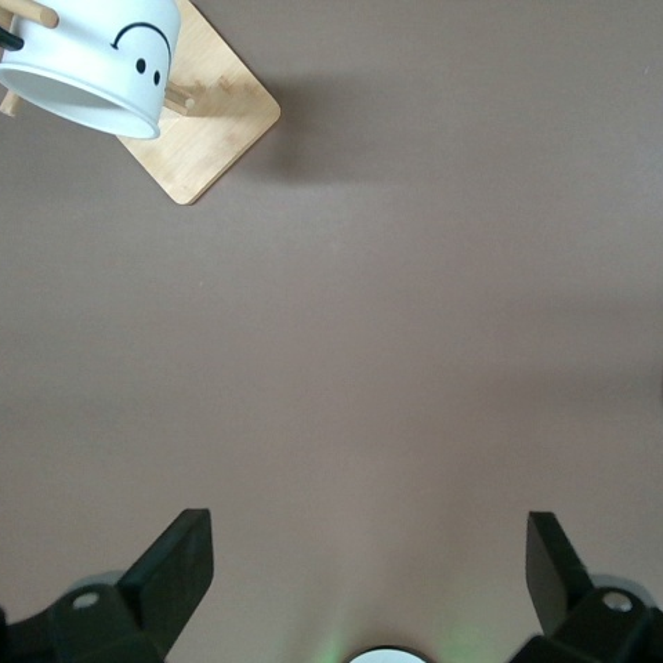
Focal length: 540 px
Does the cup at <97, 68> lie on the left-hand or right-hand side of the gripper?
left
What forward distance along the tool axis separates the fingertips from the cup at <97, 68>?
roughly 170 mm
